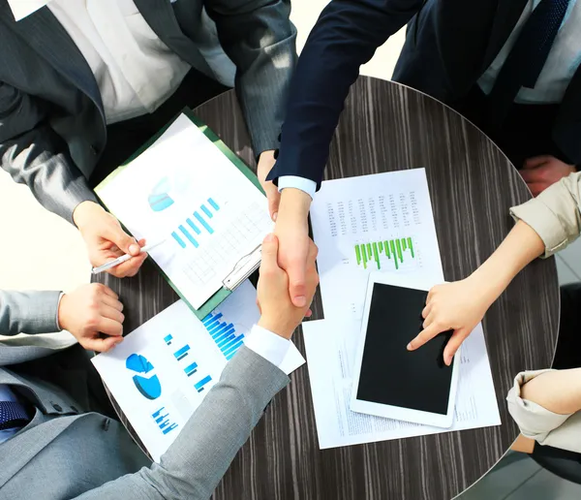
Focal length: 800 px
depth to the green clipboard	1.4 meters
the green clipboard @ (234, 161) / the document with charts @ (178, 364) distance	0.4 meters
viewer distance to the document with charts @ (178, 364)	1.4 meters
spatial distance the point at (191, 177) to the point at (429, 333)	0.5 meters
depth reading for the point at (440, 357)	1.4 meters
